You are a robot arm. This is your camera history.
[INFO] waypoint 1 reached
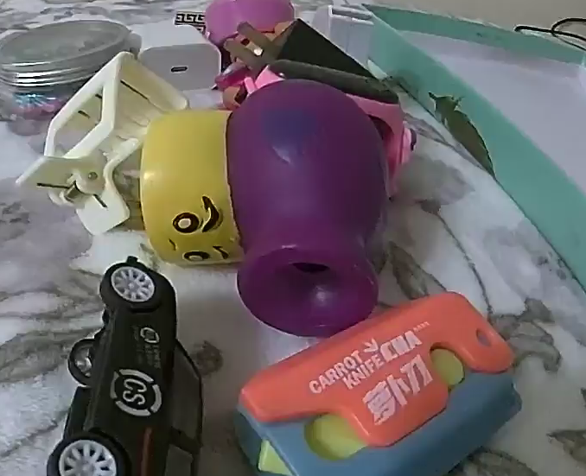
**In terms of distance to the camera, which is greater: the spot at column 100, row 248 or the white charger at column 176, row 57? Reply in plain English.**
From the camera's viewpoint, the farther of the spot at column 100, row 248 and the white charger at column 176, row 57 is the white charger at column 176, row 57.

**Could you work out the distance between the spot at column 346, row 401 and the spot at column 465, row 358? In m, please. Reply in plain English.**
Taking depth into account, the spot at column 346, row 401 and the spot at column 465, row 358 are 0.036 m apart.

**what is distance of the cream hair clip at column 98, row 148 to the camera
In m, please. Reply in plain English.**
The cream hair clip at column 98, row 148 is at a depth of 0.152 m.

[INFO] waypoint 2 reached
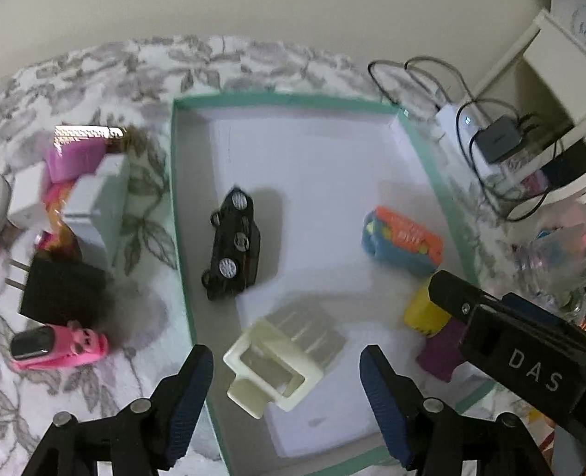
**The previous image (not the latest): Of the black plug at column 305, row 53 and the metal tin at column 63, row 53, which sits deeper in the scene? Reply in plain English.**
Measured from the camera, the farther of the black plug at column 305, row 53 and the metal tin at column 63, row 53 is the metal tin.

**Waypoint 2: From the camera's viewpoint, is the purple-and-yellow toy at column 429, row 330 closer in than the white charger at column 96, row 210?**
No.

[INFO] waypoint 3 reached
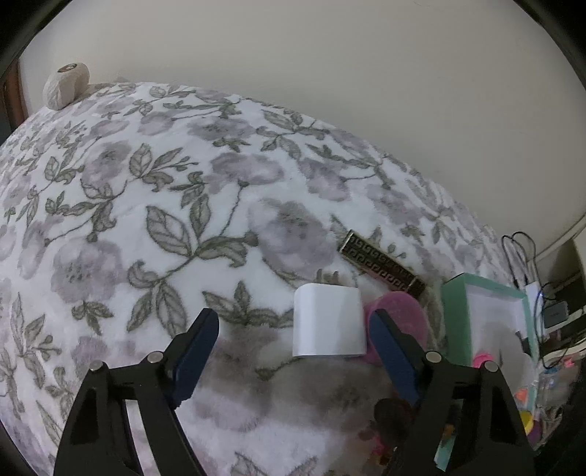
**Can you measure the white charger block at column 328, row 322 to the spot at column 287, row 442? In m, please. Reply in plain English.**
Measured point to point, the white charger block at column 328, row 322 and the spot at column 287, row 442 are 0.081 m apart.

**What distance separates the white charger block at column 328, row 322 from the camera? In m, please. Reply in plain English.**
The depth at the white charger block at column 328, row 322 is 0.118 m.

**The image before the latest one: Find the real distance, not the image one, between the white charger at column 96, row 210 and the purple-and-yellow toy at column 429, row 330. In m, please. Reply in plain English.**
The real-world distance between the white charger at column 96, row 210 and the purple-and-yellow toy at column 429, row 330 is approximately 0.227 m.

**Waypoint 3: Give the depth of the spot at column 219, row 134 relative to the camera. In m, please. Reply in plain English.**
The spot at column 219, row 134 lies at roughly 0.209 m from the camera.

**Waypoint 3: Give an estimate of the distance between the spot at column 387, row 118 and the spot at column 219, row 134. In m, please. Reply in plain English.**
The distance separating the spot at column 387, row 118 and the spot at column 219, row 134 is roughly 0.242 m.

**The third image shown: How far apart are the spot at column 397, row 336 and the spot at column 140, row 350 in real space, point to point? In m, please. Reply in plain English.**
The real-world distance between the spot at column 397, row 336 and the spot at column 140, row 350 is approximately 0.140 m.

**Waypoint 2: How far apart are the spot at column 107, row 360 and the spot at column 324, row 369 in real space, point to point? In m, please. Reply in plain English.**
The segment joining the spot at column 107, row 360 and the spot at column 324, row 369 has a length of 0.147 m.

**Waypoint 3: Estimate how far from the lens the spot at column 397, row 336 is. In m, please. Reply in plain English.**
Seen from the camera, the spot at column 397, row 336 lies at a depth of 0.084 m.

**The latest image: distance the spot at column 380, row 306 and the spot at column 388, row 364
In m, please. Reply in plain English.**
The distance from the spot at column 380, row 306 to the spot at column 388, row 364 is 0.051 m.

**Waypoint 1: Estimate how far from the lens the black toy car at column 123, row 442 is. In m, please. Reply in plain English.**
The camera is separated from the black toy car at column 123, row 442 by 0.082 m.

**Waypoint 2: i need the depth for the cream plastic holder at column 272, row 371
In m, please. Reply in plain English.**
The z-distance from the camera to the cream plastic holder at column 272, row 371 is 0.144 m.

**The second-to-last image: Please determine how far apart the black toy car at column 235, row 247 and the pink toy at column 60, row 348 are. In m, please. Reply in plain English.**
Straight-line distance, the black toy car at column 235, row 247 to the pink toy at column 60, row 348: 0.117 m.

